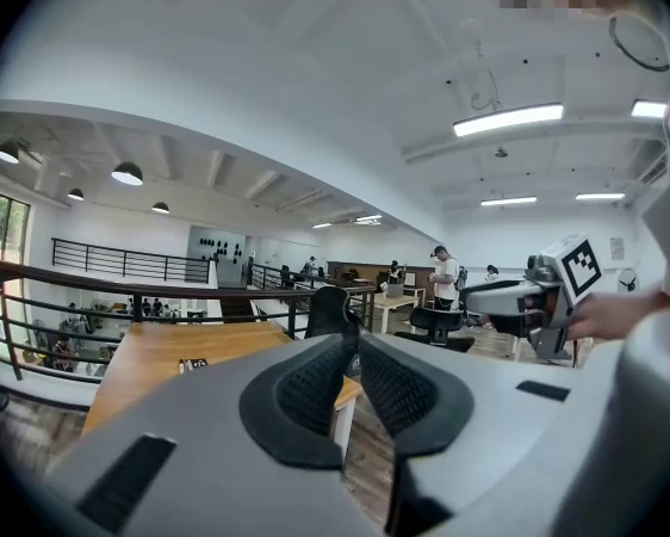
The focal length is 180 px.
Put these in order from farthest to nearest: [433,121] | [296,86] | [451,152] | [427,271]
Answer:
[427,271] > [451,152] > [433,121] > [296,86]

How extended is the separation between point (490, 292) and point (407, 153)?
3666mm

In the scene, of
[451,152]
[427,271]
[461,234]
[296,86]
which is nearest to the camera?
[296,86]

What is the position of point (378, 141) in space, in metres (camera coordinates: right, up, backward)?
(0.681, 2.064, -2.447)

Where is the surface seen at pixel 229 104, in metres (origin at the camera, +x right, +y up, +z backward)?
(-0.920, 1.322, -1.035)

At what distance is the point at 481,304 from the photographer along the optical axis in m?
0.19

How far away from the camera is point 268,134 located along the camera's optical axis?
1.32 metres

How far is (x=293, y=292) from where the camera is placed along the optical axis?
5.661ft

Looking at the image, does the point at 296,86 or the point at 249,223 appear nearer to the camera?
the point at 296,86

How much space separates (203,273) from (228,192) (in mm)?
2885

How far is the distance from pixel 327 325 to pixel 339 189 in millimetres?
1506

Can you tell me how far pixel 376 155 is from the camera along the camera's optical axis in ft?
7.92

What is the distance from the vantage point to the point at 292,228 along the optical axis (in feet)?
22.30

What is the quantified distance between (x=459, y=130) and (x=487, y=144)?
138.5cm

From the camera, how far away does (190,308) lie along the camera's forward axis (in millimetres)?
5281

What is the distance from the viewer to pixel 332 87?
170.2 cm

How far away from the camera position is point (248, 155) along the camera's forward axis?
4.291ft

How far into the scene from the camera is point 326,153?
1.78 meters

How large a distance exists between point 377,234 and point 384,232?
26.1cm

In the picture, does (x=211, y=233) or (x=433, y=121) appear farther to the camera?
(x=211, y=233)

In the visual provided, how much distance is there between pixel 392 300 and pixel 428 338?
2.14 m

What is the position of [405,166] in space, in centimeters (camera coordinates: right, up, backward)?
(138.8, 201.4, -304.8)

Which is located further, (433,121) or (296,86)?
(433,121)
